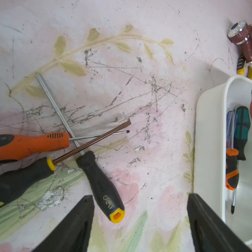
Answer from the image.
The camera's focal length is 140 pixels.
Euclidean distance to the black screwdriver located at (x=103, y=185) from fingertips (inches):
3.3
